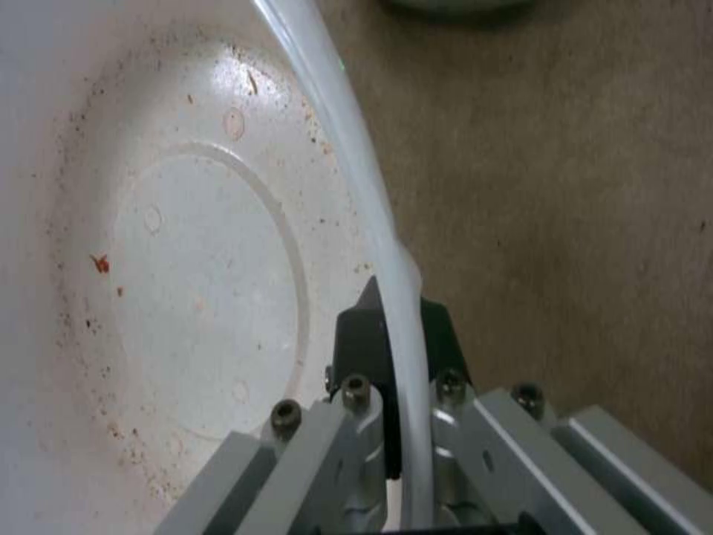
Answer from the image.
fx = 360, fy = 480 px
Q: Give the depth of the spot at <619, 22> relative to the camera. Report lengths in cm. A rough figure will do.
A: 60 cm
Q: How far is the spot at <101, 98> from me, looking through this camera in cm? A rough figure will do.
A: 17 cm
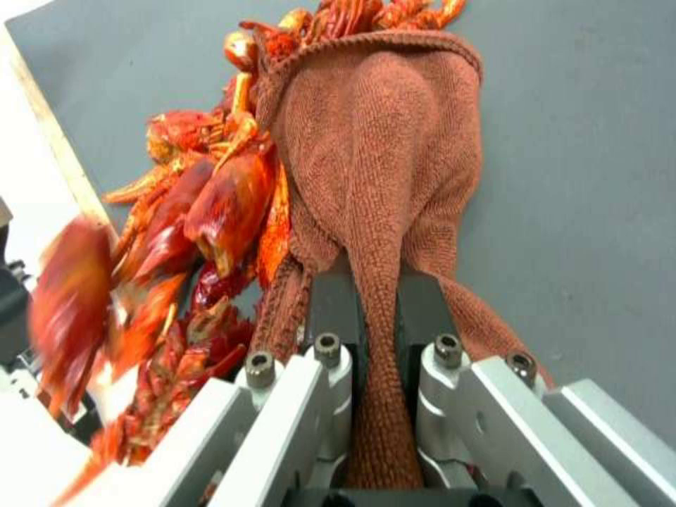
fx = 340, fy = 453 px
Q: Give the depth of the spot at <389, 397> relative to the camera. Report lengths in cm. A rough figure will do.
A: 10 cm
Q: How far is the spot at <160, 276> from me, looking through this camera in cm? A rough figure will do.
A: 13 cm
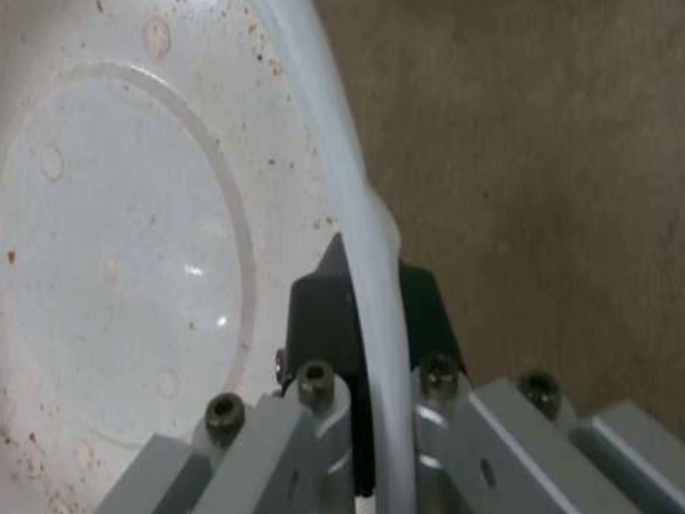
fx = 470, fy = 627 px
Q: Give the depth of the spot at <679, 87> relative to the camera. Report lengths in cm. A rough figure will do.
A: 64 cm
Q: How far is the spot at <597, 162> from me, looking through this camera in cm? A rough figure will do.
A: 69 cm
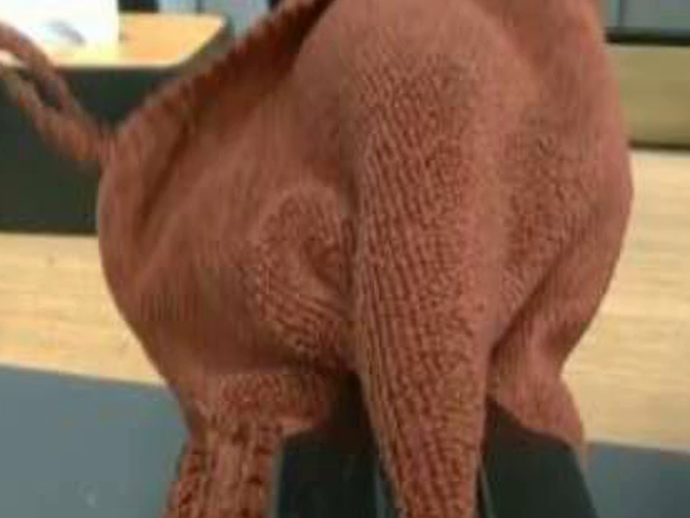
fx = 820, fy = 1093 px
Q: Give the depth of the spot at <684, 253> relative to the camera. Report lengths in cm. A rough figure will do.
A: 48 cm
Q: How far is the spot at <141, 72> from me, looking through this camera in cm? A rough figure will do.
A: 48 cm
